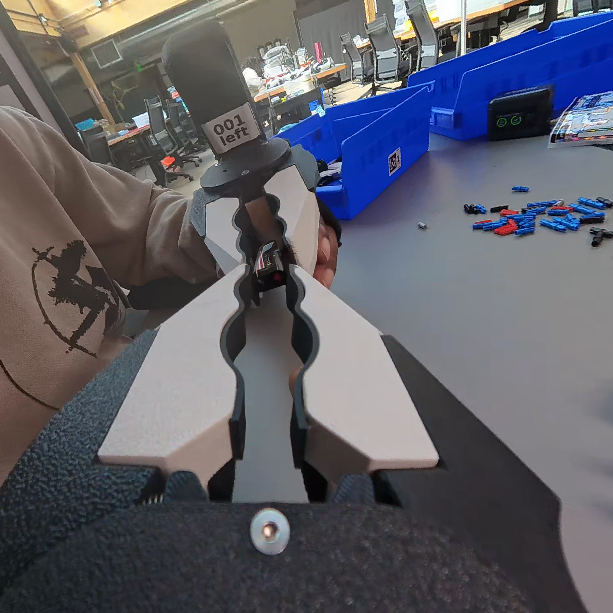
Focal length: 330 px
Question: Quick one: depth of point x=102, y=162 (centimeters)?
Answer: 312.1 cm

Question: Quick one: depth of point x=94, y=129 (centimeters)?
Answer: 300.0 cm

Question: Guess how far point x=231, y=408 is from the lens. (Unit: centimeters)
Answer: 7.2 cm

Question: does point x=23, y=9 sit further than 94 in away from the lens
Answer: Yes

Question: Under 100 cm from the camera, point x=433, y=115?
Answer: Yes

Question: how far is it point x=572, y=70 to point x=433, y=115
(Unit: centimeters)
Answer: 19.2 cm

